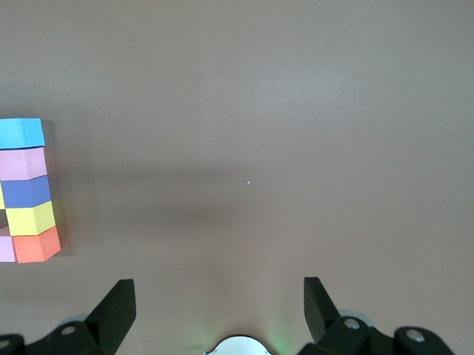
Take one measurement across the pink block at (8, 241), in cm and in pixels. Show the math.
Real size: about 7.4 cm
Opposite edges: (8, 228), (8, 261)
Apparent size = 261 - 228 = 33 px
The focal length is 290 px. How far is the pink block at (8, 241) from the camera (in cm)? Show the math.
Depth = focal length * real size / apparent size = 290 * 7.4 / 33 = 65.0 cm
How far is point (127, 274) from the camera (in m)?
0.697
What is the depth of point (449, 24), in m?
0.556
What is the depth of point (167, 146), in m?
0.629
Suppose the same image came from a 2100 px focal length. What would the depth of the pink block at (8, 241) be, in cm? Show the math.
Depth = focal length * real size / apparent size = 2100 * 7.4 / 33 = 470.9 cm
